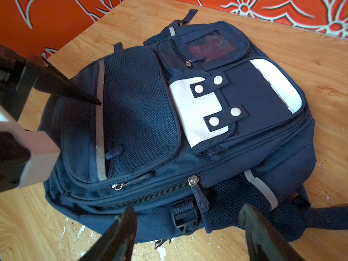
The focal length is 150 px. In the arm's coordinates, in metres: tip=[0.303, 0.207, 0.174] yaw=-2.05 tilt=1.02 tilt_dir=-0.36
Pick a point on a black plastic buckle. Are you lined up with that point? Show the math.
Black plastic buckle: at (186, 218)
Spot straight below the gripper: (203, 217)
Error right in the picture ~ -0.020 m
Error up in the picture ~ -0.001 m
Picture right, in the arm's axes = (cos(yaw), sin(yaw)) = (cos(-2.05), sin(-2.05)) = (-0.461, -0.887)
Picture up, in the arm's axes = (-sin(yaw), cos(yaw)) = (0.887, -0.461)
Move = error right * picture right + error up * picture up = -0.020 * (-0.461, -0.887) + (-0.001) * (0.887, -0.461) = (0.008, 0.018) m
Goal = tip + move = (0.303, 0.207) + (0.008, 0.018) = (0.311, 0.225) m
Length of the move = sqrt(0.008**2 + 0.018**2) = 0.01970 m
Lined up (within 0.02 m)? 0.01970 < 0.02, so yes
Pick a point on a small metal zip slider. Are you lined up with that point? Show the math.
Small metal zip slider: at (117, 186)
Spot straight below the gripper: (203, 217)
Error right in the picture ~ -0.096 m
Error up in the picture ~ 0.029 m
Picture right, in the arm's axes = (cos(yaw), sin(yaw)) = (cos(-2.05), sin(-2.05)) = (-0.461, -0.887)
Picture up, in the arm's axes = (-sin(yaw), cos(yaw)) = (0.887, -0.461)
Move = error right * picture right + error up * picture up = -0.096 * (-0.461, -0.887) + 0.029 * (0.887, -0.461) = (0.070, 0.072) m
Goal = tip + move = (0.303, 0.207) + (0.070, 0.072) = (0.373, 0.279) m
Length of the move = sqrt(0.070**2 + 0.072**2) = 0.100 m
Lined up (within 0.02 m)? 0.100 >= 0.02, so no
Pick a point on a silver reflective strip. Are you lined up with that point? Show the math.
Silver reflective strip: at (99, 125)
Spot straight below the gripper: (203, 217)
Error right in the picture ~ -0.139 m
Error up in the picture ~ 0.107 m
Picture right, in the arm's axes = (cos(yaw), sin(yaw)) = (cos(-2.05), sin(-2.05)) = (-0.461, -0.887)
Picture up, in the arm's axes = (-sin(yaw), cos(yaw)) = (0.887, -0.461)
Move = error right * picture right + error up * picture up = -0.139 * (-0.461, -0.887) + 0.107 * (0.887, -0.461) = (0.159, 0.074) m
Goal = tip + move = (0.303, 0.207) + (0.159, 0.074) = (0.462, 0.281) m
Length of the move = sqrt(0.159**2 + 0.074**2) = 0.175 m
Lined up (within 0.02 m)? 0.175 >= 0.02, so no
